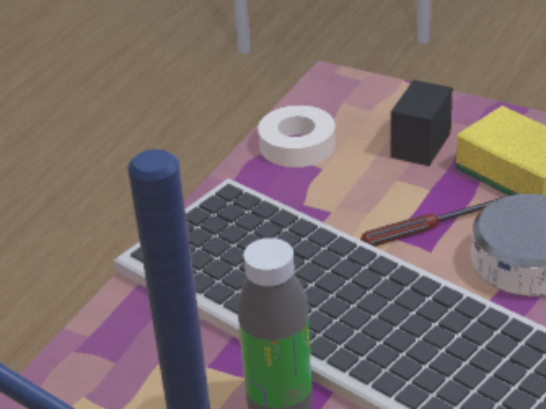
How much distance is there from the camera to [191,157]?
2.429 meters

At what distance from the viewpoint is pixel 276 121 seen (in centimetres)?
108.4

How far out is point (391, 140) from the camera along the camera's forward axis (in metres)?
1.052

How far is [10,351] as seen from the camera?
6.638ft

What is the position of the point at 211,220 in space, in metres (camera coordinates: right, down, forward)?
(-0.048, 0.013, 0.983)

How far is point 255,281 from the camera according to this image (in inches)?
30.28

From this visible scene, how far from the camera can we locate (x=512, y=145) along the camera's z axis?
1.007 metres

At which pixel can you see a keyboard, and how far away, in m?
(405, 339), 0.864 m

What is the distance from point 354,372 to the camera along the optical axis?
842 millimetres

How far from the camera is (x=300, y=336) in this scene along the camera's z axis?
31.25 inches

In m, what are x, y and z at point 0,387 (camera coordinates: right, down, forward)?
(-0.108, 0.072, 0.497)
